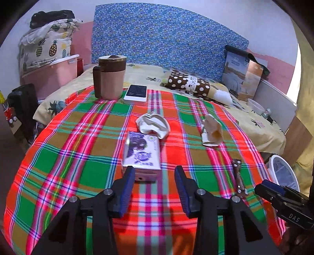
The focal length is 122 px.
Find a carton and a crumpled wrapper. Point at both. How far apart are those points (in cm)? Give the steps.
Carton: pixel (141, 155), depth ≈ 16.4 cm
Crumpled wrapper: pixel (153, 124), depth ≈ 19.6 cm
Gap in the image plane ≈ 4.8 cm
Depth gap = 19.6 − 16.4 = 3.2 cm
Distance = √(gap in the image plane² + depth gap²) = √(4.8² + 3.2²) = 5.8 cm
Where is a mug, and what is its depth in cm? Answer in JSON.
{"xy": [109, 77], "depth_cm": 29.1}
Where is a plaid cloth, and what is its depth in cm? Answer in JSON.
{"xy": [78, 156], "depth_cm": 17.7}
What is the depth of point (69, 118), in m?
0.242
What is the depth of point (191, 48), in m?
1.048
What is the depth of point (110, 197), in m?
0.070
